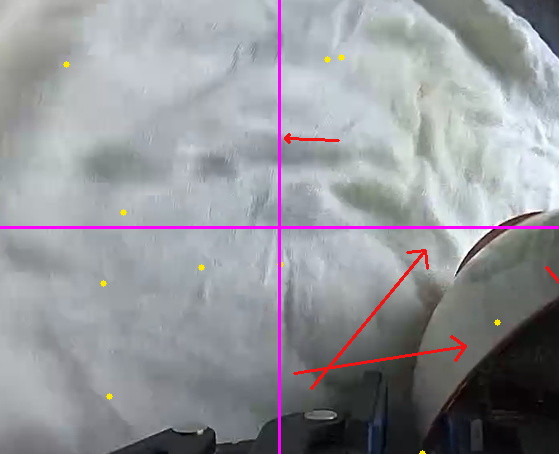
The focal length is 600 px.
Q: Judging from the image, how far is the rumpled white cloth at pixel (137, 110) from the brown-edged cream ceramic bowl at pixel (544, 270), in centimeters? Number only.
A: 10.3
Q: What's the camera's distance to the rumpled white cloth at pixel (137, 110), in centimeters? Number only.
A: 14.6
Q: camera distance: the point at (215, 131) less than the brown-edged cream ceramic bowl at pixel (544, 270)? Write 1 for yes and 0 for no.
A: 0
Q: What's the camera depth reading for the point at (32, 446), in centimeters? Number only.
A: 11.3
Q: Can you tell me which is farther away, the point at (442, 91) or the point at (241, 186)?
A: point at (442, 91)
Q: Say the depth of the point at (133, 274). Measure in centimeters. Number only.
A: 13.6
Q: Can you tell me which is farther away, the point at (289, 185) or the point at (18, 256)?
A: point at (289, 185)
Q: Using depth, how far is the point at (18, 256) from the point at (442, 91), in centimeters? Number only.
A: 16.5
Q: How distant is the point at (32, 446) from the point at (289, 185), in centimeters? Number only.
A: 9.8
